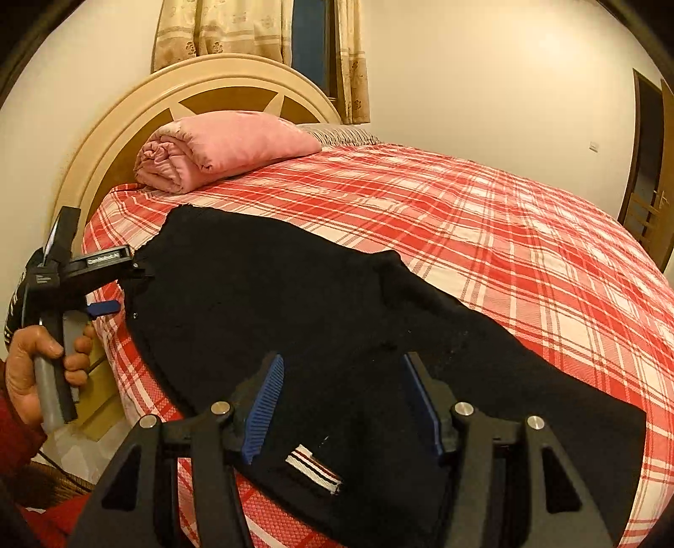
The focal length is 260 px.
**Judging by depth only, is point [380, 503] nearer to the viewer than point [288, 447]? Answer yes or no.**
Yes

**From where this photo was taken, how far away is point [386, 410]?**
0.146 meters

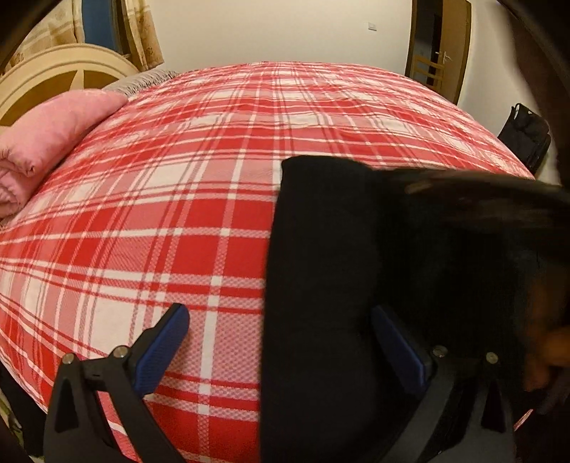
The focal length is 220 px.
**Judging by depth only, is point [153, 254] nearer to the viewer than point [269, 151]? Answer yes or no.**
Yes

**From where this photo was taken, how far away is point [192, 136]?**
0.279 meters

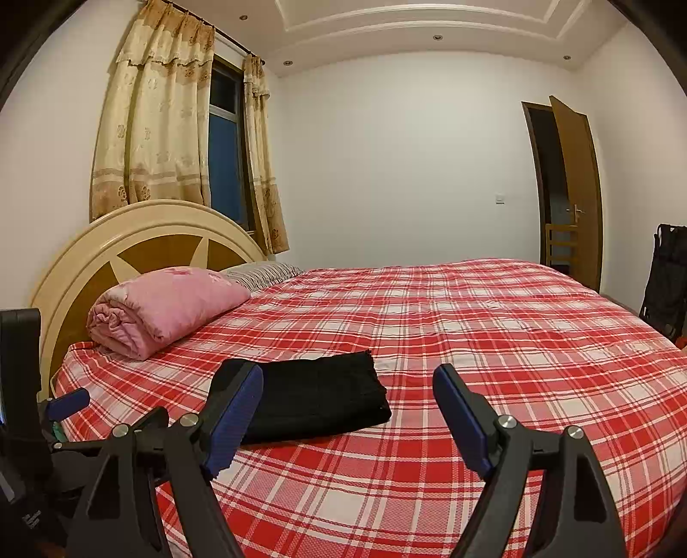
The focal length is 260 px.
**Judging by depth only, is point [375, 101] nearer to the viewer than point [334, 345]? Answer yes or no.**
No

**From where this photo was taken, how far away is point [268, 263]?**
1.491 meters

